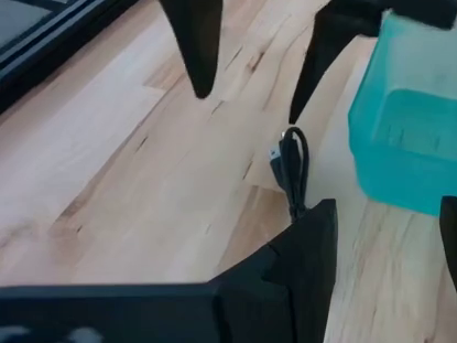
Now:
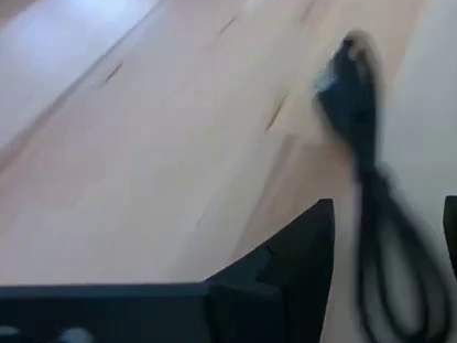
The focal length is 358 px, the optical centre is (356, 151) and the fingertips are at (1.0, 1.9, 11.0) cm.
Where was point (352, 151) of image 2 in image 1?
[290, 196]
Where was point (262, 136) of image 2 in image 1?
[239, 184]
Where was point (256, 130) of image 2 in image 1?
[234, 182]
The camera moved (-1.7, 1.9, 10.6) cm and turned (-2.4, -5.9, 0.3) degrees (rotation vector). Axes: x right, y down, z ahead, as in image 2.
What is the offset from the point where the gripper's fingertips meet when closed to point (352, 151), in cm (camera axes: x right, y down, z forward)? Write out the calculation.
In image 1: (290, 196)
Lens distortion: small
With the camera's turn undone = (290, 196) rotated by (2.4, 5.9, -0.3) degrees = (328, 181)
Disparity in y = 181 - 151 = 30 px
Pixels from centre = 181 - 151 = 30 px
Depth = (focal length * move down - pixels from centre * move ahead) / disparity = (358 * 1.9 - 30 * 10.6) / 30 = (680.2 - 318) / 30 = 362.2 / 30 = 12.1 cm
Right of the camera = (x - centre x) * depth / focal length = (352 - 356) * 12.1 / 358 = -0.1 cm
Down from the camera = (y - centre y) * depth / focal length = (151 - 151) * 12.1 / 358 = 0.0 cm
Offset = (right, down, depth) - fingertips = (-0.1, 0.0, 12.1) - (1.0, 1.9, 11.0) = (-1.1, -1.9, 1.1) cm
If I closed now, would that point be between the fingertips? no
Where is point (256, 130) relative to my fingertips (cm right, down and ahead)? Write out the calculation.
In image 1: (234, 182)
Lens distortion: small
With the camera's turn undone = (234, 182) rotated by (2.4, 5.9, -0.3) degrees = (274, 167)
Disparity in y = 167 - 130 = 37 px
Pixels from centre = 167 - 151 = 16 px
Depth = (focal length * move down - pixels from centre * move ahead) / disparity = (358 * 1.9 - 16 * 10.6) / 37 = (680.2 - 169.6) / 37 = 510.6 / 37 = 13.8 cm
Right of the camera = (x - centre x) * depth / focal length = (256 - 356) * 13.8 / 358 = -3.9 cm
Down from the camera = (y - centre y) * depth / focal length = (130 - 151) * 13.8 / 358 = -0.8 cm
Offset = (right, down, depth) - fingertips = (-3.9, -0.8, 13.8) - (1.0, 1.9, 11.0) = (-4.9, -2.7, 2.8) cm
If I closed now, would that point be between the fingertips? no
